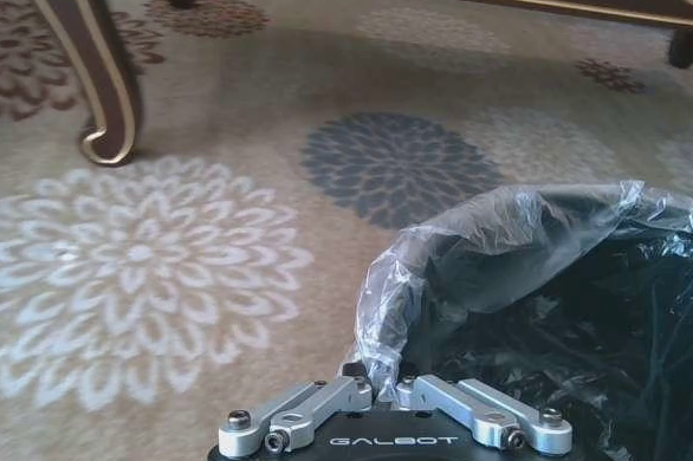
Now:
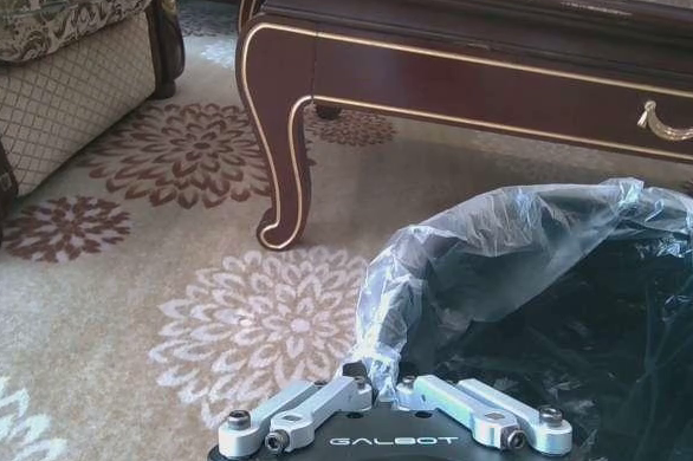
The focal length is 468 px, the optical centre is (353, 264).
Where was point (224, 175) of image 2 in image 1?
[40, 79]
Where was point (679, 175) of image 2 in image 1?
[575, 55]
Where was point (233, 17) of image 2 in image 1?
out of view
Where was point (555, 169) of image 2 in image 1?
[448, 54]
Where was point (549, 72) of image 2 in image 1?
out of view
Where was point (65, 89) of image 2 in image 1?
out of view
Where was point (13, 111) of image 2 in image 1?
out of view
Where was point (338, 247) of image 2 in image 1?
[192, 156]
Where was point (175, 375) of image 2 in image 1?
out of view
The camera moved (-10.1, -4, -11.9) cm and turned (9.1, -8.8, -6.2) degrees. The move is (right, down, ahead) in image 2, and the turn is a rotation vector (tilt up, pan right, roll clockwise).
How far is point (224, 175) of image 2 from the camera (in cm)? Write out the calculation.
Match in image 1: (40, 79)
Lens distortion: small
With the camera's turn undone = (40, 79) rotated by (-9.1, 8.8, 6.2) degrees = (162, 147)
Disparity in x = 162 - 224 = -62 px
Pixels from centre = 162 - 353 = -191 px
Depth = (focal length × move right - pixels from centre × move ahead) / disparity = (468 × (-10.1) - (-191) × (-11.9)) / (-62) = (-4726.8 - 2272.9) / (-62) = -6999.7 / (-62) = 112.9 cm
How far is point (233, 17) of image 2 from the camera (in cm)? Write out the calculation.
Match in image 1: out of view, so can't triangulate
Depth ≈ 226.9 cm
